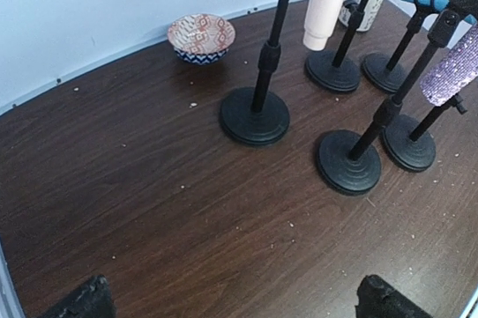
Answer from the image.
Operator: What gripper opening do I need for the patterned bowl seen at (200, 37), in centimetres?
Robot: 11.4 cm
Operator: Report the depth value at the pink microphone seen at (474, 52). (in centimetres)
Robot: 19.9 cm
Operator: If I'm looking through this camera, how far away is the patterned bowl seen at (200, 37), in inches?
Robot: 21.0 in
